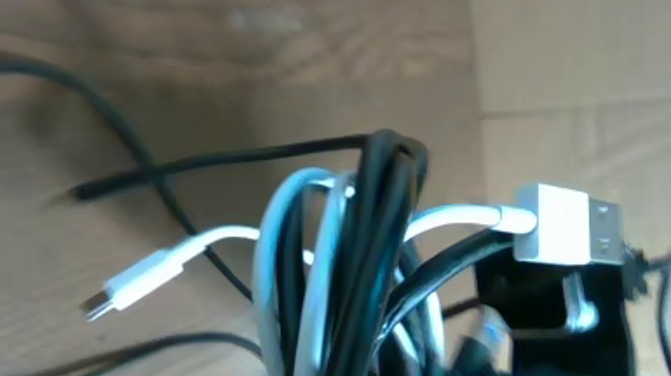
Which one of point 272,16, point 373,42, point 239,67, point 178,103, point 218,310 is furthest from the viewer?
point 373,42

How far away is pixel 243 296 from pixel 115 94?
0.155m

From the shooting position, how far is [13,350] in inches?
9.42

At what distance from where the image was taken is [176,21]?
0.332 meters

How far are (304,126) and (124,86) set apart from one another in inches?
6.71

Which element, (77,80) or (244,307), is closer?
(77,80)

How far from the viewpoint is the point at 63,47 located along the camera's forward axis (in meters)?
0.268

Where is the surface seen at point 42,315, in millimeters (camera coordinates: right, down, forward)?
(-134, 59, 252)

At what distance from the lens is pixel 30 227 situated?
249mm

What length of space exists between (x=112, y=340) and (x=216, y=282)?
82mm

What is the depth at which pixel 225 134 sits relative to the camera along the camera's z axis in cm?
36.6

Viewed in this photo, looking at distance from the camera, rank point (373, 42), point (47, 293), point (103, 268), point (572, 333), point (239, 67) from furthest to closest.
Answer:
point (373, 42) → point (239, 67) → point (103, 268) → point (47, 293) → point (572, 333)

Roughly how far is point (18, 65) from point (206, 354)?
19.3 cm

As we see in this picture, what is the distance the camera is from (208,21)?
356mm

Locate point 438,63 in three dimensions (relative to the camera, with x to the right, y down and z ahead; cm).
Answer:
(12.6, -15.3, 70.8)

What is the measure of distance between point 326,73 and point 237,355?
241 mm

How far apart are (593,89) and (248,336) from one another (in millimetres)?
607

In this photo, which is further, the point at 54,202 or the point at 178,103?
the point at 178,103

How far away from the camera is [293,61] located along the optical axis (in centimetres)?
43.5

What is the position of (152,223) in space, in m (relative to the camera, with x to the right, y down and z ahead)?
(-0.101, 0.020, 0.310)

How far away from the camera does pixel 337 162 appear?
48.4cm

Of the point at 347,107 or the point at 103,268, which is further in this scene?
the point at 347,107

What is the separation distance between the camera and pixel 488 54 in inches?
32.50
